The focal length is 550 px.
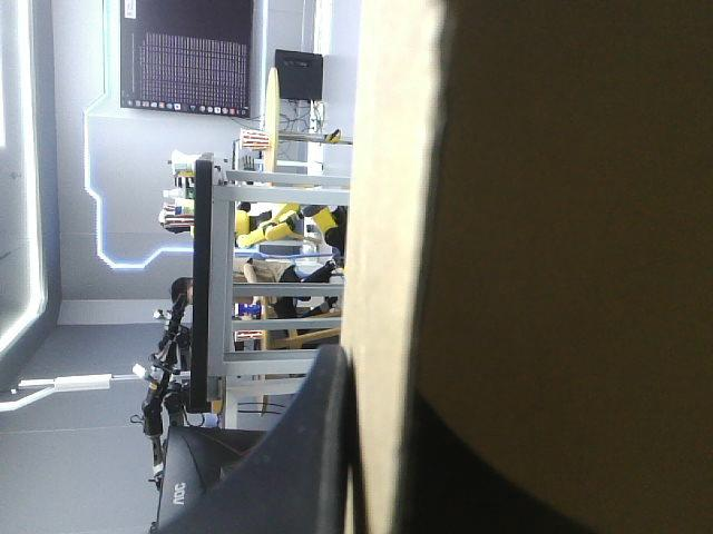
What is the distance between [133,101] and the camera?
549.9 cm

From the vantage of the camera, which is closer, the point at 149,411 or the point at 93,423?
the point at 149,411

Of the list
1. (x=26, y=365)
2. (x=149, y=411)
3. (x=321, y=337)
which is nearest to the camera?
(x=149, y=411)

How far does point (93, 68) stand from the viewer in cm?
539.0

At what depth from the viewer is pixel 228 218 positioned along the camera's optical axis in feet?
5.47

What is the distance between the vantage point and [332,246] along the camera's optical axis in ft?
11.77

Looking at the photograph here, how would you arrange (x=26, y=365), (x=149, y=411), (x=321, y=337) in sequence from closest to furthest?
(x=149, y=411)
(x=321, y=337)
(x=26, y=365)

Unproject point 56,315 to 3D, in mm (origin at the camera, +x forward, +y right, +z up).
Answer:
(5606, -2983, -765)

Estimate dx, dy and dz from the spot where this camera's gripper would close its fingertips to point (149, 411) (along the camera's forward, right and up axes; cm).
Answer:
(176.8, -69.0, -55.3)

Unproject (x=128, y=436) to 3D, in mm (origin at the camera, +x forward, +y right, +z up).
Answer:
(3891, -1565, -1382)

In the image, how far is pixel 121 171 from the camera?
562.3 centimetres

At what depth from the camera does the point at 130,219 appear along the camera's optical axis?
226.26 inches

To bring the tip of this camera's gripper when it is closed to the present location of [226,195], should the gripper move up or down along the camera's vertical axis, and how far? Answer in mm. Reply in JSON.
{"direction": "up", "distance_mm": 163}

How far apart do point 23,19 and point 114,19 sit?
75.7 cm

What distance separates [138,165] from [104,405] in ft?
8.16

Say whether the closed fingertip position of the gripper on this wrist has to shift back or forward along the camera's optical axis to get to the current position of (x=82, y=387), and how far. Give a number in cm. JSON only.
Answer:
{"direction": "forward", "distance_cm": 195.2}

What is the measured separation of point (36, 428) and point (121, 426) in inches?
22.93

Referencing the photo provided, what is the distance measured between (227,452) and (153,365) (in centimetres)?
43.0

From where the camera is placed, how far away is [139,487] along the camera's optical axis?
344.9cm

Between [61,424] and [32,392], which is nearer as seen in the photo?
[32,392]

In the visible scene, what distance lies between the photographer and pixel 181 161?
244.4cm

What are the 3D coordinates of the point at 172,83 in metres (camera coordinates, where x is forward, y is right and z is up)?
(5.518, -1.794, 1.554)

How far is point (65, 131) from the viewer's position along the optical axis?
5472mm

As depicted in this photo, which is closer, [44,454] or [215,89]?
[44,454]

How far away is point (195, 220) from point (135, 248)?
15.028ft

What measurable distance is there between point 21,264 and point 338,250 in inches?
129.95

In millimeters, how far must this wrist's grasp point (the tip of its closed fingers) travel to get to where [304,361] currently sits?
1709
